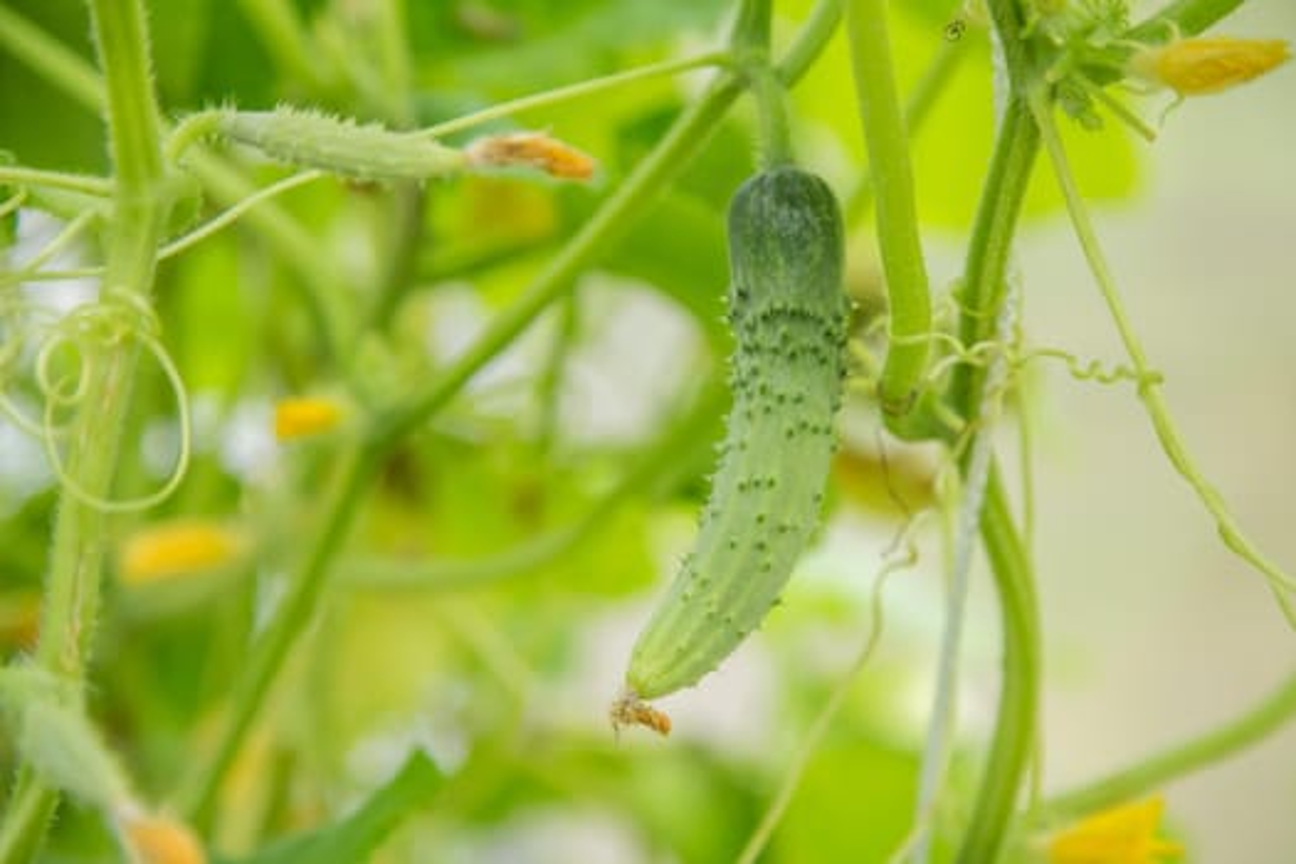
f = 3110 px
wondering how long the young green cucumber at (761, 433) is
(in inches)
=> Approximately 3.8in.
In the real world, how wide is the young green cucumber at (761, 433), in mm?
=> Maybe 17mm.
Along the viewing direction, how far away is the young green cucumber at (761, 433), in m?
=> Close to 0.525m.
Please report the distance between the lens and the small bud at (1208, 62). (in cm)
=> That's 50.0cm.
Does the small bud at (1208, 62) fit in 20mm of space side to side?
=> yes
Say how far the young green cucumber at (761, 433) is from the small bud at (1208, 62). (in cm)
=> They're about 9.6cm apart.
